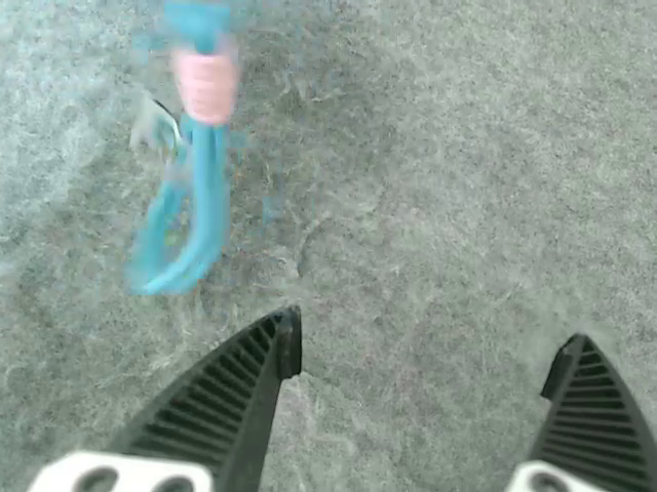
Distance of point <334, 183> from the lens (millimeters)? Along the camera's viewing axis, point <334, 183> is 265 millimeters out.
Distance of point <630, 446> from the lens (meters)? Relative to the camera, point <630, 446> sits at a depth of 0.08 meters.
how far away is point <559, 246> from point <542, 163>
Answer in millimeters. The estimated distance from point <559, 246> to point <542, 163> is 52 millimeters.
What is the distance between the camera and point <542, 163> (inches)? Looking through the camera, point <542, 163> is about 11 inches away.
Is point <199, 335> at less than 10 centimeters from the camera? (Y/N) N
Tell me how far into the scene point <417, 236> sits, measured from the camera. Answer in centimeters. The distance between the lens and point <417, 236> is 26 centimeters.
